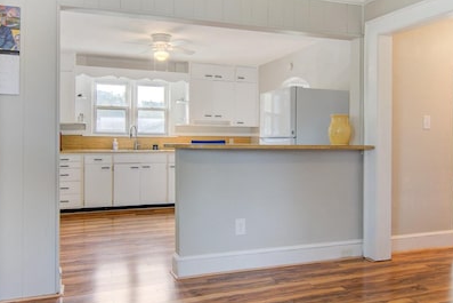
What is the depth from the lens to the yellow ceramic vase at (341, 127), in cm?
353.7
